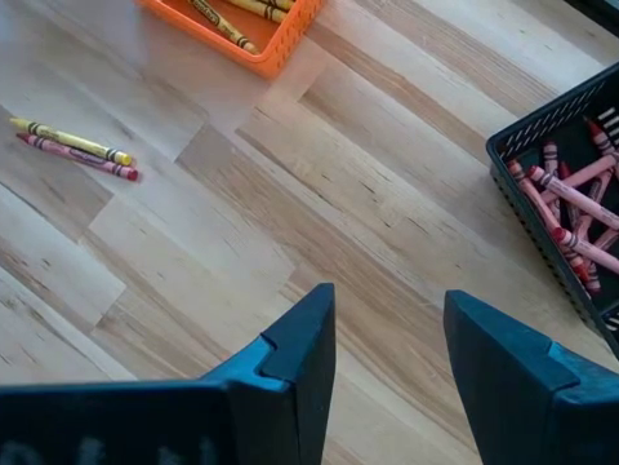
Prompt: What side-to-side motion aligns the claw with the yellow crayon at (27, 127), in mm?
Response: left 252 mm

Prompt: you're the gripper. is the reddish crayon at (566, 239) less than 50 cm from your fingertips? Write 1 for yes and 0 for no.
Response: 1

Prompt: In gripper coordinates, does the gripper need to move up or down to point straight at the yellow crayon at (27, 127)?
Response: up

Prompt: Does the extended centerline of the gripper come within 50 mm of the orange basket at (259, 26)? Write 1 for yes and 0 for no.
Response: 0

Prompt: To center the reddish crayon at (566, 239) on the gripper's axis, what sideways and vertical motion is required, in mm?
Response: right 119 mm, down 40 mm

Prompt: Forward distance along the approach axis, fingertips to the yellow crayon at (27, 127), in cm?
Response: 21.1 cm

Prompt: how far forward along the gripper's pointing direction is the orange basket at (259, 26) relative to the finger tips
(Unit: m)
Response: 0.248 m

